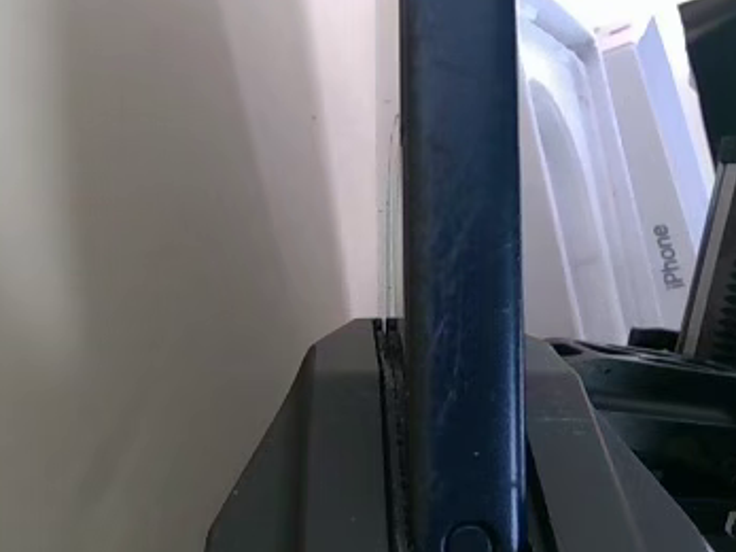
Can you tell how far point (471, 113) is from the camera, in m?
0.066 metres
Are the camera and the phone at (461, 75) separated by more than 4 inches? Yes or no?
no
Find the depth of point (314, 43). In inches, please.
7.6 inches
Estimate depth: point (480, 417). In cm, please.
6.2 centimetres
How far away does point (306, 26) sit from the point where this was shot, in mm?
191 millimetres
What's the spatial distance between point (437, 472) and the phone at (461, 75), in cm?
3.1 centimetres
